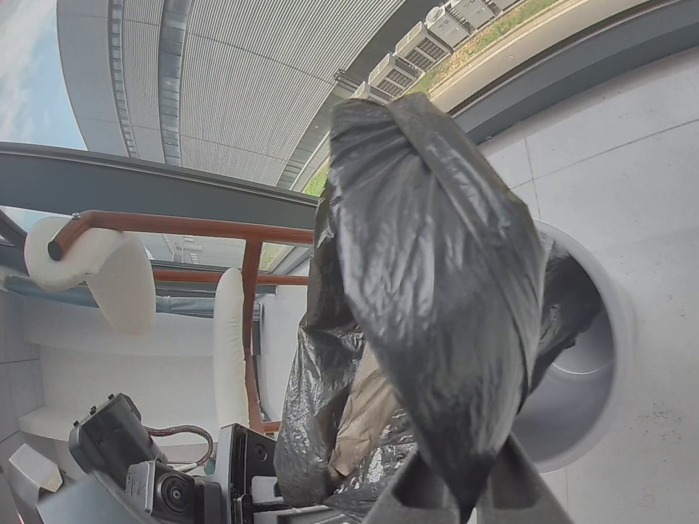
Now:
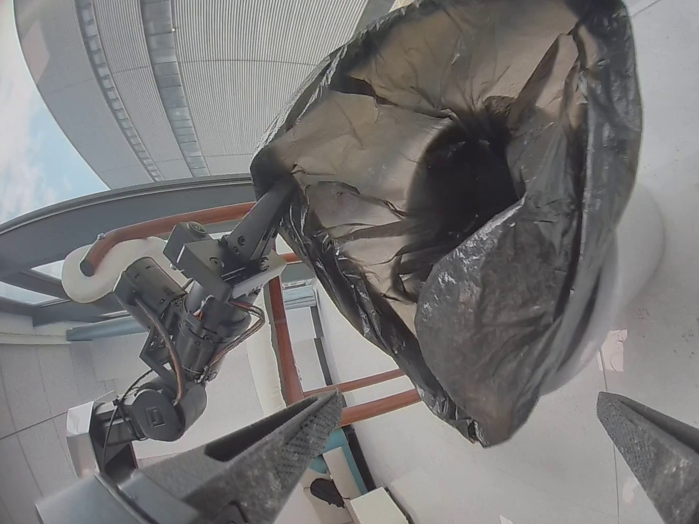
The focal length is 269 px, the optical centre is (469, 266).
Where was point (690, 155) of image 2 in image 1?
[667, 270]
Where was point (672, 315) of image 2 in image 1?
[632, 399]
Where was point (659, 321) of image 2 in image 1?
[621, 403]
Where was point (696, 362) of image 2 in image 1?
[649, 439]
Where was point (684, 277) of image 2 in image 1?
[647, 369]
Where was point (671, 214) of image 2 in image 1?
[643, 316]
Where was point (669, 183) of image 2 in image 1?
[645, 290]
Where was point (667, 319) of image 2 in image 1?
[628, 402]
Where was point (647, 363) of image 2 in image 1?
[607, 437]
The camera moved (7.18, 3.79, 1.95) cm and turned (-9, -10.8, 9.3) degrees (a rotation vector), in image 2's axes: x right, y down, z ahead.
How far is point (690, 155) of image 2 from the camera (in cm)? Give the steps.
In image 1: (667, 270)
Lens distortion: too large to triangulate
Depth: about 24.2 cm
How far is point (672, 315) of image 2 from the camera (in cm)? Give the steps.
In image 1: (632, 399)
Lens distortion: too large to triangulate
Depth: about 28.3 cm
